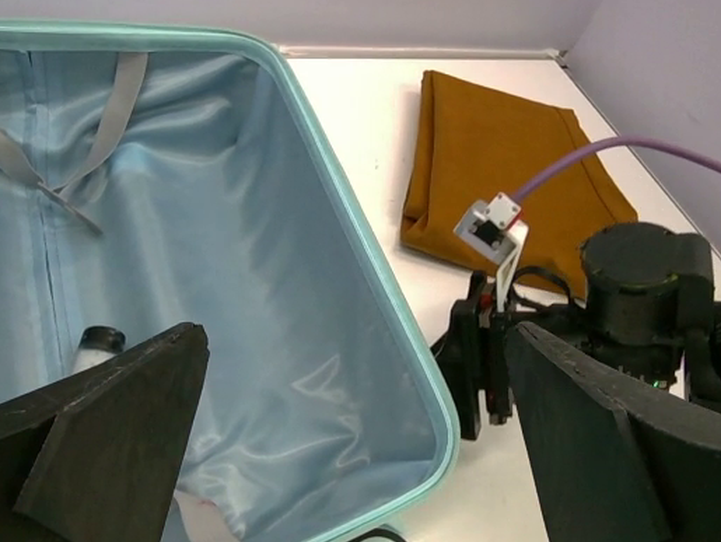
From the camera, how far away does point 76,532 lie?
8.6 centimetres

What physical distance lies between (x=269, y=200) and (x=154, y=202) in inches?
3.87

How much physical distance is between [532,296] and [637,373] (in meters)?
0.252

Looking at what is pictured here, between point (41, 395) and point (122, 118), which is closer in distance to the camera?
point (41, 395)

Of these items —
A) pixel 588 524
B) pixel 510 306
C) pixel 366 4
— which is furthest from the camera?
pixel 366 4

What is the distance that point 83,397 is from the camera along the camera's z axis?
0.091 metres

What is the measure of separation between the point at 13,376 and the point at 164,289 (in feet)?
0.382

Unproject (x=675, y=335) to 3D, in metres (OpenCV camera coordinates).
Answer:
(0.192, 0.039, 0.326)

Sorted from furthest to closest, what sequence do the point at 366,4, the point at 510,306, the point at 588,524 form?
the point at 366,4
the point at 510,306
the point at 588,524

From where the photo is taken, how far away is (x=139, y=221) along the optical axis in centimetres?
46.1

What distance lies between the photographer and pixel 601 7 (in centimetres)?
87.9

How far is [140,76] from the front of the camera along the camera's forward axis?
1.530 feet

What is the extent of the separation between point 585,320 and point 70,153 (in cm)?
42.6

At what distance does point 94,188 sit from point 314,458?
291mm

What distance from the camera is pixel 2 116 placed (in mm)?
445

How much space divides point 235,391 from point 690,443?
388 mm

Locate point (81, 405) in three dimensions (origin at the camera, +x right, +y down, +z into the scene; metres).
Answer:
(-0.044, 0.021, 0.088)

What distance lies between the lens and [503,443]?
0.483 metres

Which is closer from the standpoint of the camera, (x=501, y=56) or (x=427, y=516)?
(x=427, y=516)

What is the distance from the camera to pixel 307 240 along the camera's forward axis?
0.461 m

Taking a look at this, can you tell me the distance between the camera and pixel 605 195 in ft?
2.066

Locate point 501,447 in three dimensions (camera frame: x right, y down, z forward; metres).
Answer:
(0.125, 0.155, 0.480)

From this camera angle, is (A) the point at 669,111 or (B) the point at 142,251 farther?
(A) the point at 669,111
